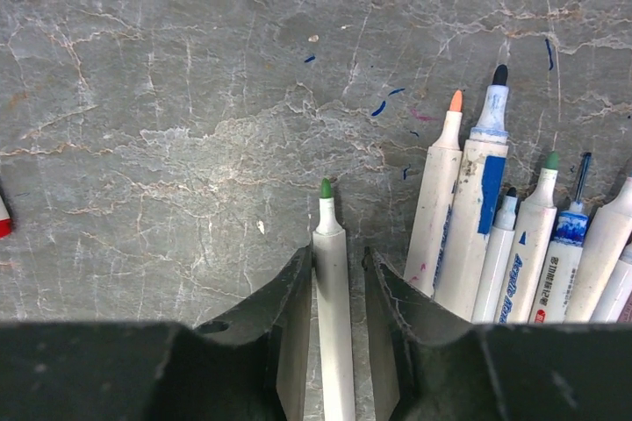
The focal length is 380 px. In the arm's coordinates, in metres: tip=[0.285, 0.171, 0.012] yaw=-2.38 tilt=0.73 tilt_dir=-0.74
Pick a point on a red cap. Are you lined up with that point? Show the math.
Red cap: pixel (2, 228)
Where the gripper would land if it went straight down: (339, 254)
Gap right in the image ≈ -0.140 m
Gap up in the image ≈ 0.008 m
Image right, in the arm's axes = (cos(yaw), sin(yaw)) = (cos(-2.38), sin(-2.38)) = (-0.724, -0.690)
Image up, in the arm's axes = (-sin(yaw), cos(yaw)) = (0.690, -0.724)
Move = gap right × image right + gap up × image up = -0.140 × (-0.724, -0.690) + 0.008 × (0.690, -0.724) = (0.107, 0.091) m
Goal = tip + move = (0.285, 0.171) + (0.107, 0.091) = (0.392, 0.262) m
Length of the move = √(0.107² + 0.091²) = 0.140 m
Lined up (within 0.02 m)? 0.140 ≥ 0.02, so no
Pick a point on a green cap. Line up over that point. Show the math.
Green cap: pixel (325, 180)
Where the gripper would land if it went straight down: (339, 254)
Gap right in the image ≈ -0.006 m
Gap up in the image ≈ 0.029 m
Image right, in the arm's axes = (cos(yaw), sin(yaw)) = (cos(-2.38), sin(-2.38)) = (-0.724, -0.690)
Image up, in the arm's axes = (-sin(yaw), cos(yaw)) = (0.690, -0.724)
Move = gap right × image right + gap up × image up = -0.006 × (-0.724, -0.690) + 0.029 × (0.690, -0.724) = (0.024, -0.017) m
Goal = tip + move = (0.285, 0.171) + (0.024, -0.017) = (0.309, 0.154) m
Length of the move = √(0.024² + (-0.017)²) = 0.029 m
Already lined up (within 0.02 m)? 0.029 ≥ 0.02, so no
